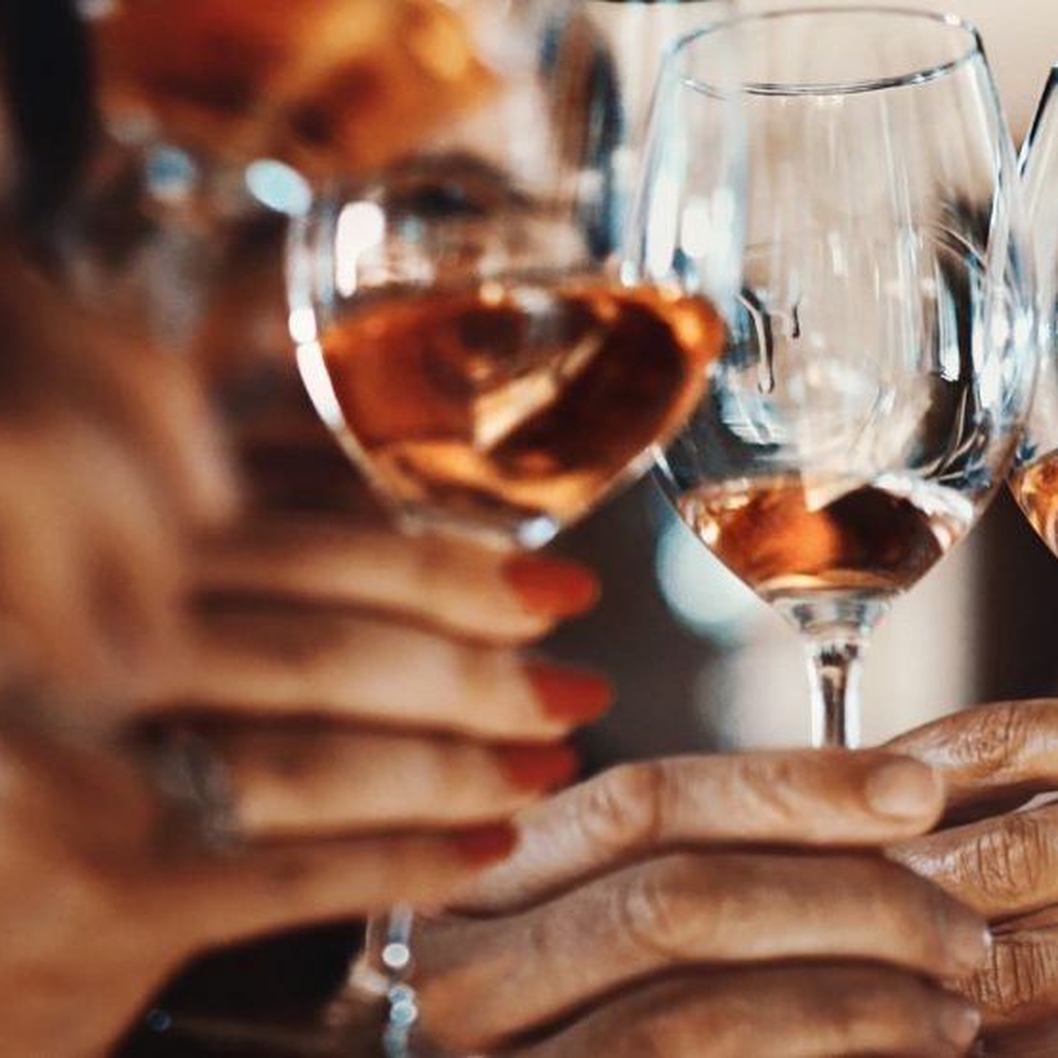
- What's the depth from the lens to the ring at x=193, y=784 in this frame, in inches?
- Close to 17.0 in.
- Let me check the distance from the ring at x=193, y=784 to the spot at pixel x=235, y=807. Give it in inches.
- Best guess: 0.3 in.
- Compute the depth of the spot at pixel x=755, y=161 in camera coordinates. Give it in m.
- About 0.526 m from the camera.
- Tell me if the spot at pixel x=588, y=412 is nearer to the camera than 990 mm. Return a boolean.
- true
